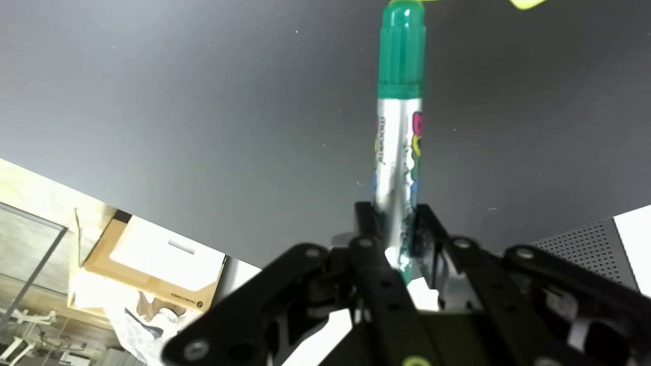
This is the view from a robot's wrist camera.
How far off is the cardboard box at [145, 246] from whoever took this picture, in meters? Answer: 1.517 m
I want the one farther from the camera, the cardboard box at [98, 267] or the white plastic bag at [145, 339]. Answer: The white plastic bag
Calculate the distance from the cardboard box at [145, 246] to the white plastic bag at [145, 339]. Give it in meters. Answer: 1.038 m
